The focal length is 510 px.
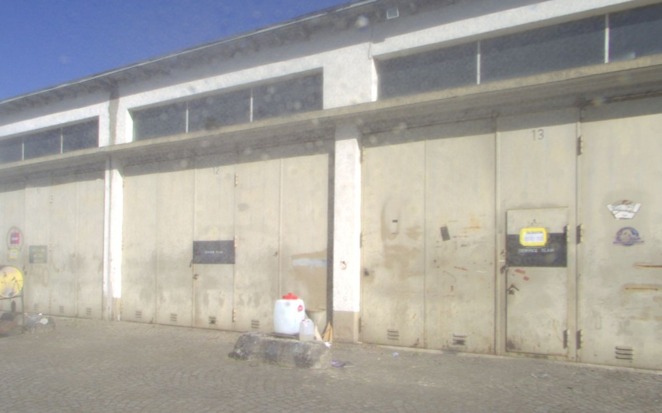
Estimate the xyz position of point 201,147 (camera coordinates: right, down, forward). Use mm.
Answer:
(-2749, -1208, 10761)

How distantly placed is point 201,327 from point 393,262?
4.34 meters

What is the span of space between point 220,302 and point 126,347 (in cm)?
237

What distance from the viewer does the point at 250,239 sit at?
1009 cm

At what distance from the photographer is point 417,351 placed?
27.5ft

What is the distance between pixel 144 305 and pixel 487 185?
7.62 meters

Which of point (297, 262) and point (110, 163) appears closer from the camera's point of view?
point (297, 262)

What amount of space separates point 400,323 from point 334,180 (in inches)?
106

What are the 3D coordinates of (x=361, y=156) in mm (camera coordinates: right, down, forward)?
(496, -828, 9226)

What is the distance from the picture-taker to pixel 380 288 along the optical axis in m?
8.83

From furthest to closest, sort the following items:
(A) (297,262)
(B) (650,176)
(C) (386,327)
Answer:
(A) (297,262) > (C) (386,327) > (B) (650,176)

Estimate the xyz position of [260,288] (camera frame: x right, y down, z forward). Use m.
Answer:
(-1.38, 1.54, 9.87)

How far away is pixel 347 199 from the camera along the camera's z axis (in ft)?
30.0

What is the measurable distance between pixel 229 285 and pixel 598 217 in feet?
21.1

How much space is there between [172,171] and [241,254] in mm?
2589

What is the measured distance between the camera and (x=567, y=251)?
7.71m

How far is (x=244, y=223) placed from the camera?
33.5ft

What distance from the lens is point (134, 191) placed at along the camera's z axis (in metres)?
11.6

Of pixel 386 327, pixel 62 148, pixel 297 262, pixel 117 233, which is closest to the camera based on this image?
pixel 386 327

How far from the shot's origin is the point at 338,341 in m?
8.91

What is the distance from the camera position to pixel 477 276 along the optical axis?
8.21 meters

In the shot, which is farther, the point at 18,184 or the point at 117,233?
the point at 18,184

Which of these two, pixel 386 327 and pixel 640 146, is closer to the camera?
pixel 640 146
